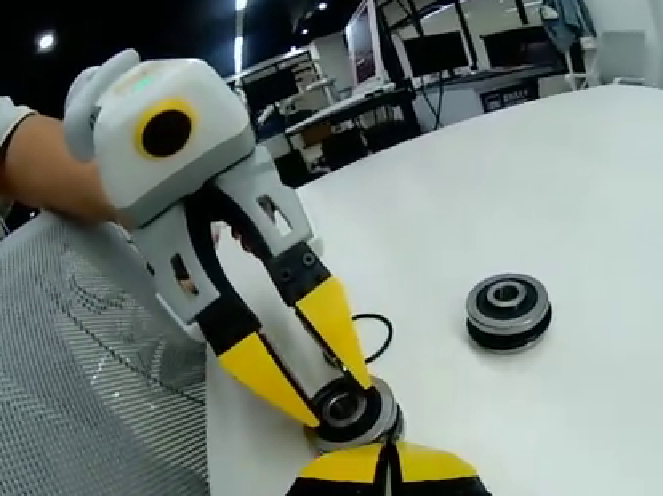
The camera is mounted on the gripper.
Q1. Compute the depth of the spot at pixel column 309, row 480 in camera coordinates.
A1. 0.071 m from the camera.

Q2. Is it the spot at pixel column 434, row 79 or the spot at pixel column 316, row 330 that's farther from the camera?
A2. The spot at pixel column 434, row 79 is deeper.

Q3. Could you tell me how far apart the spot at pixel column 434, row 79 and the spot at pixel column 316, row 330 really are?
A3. I get 2.611 m.

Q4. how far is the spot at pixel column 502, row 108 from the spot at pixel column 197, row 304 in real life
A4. It comes to 2.130 m.

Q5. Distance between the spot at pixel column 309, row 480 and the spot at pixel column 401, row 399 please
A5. roughly 0.081 m

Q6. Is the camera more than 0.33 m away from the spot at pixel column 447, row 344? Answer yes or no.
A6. no

